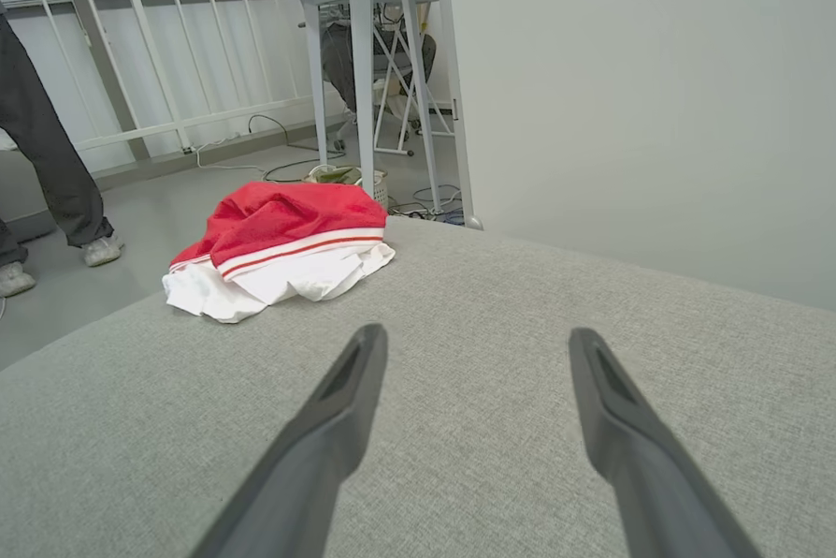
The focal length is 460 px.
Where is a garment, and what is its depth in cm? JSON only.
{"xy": [289, 243], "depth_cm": 44.5}
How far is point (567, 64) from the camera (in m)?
0.606
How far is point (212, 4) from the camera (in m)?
2.507
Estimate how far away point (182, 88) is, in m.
2.580
